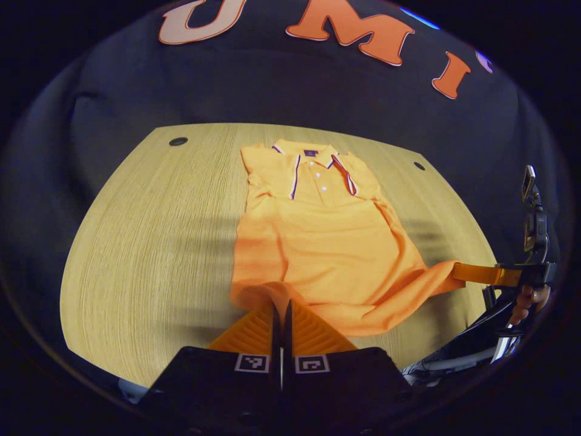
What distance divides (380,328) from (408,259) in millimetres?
158

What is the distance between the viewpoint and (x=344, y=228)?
334 mm

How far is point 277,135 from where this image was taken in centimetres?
52.8

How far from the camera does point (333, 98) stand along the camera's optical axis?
0.497 metres

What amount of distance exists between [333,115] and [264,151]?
321 millimetres

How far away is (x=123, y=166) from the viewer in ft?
1.149

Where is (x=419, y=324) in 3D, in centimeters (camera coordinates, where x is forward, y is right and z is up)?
(22.2, 21.9, -19.8)

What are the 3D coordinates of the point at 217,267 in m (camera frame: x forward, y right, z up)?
(0.249, -0.101, -0.079)

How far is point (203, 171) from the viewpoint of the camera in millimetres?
373

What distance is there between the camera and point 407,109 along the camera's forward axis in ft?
1.630

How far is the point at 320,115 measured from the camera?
21.99 inches

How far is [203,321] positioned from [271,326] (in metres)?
0.153

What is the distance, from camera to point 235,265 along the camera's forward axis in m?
0.254

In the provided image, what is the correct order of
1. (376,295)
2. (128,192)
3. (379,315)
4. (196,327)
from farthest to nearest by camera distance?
1. (128,192)
2. (376,295)
3. (379,315)
4. (196,327)

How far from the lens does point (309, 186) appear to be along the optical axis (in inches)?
15.35

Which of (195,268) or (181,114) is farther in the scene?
(181,114)

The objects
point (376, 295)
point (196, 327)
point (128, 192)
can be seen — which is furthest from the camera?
point (128, 192)

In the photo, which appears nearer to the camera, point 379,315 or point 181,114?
point 379,315

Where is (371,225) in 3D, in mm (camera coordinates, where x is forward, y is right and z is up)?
(350, 157, -16)

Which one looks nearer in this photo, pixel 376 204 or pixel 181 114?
pixel 376 204

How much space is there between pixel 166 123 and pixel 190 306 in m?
0.646

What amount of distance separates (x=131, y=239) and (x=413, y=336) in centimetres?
49.9

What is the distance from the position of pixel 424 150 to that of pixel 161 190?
100.1cm
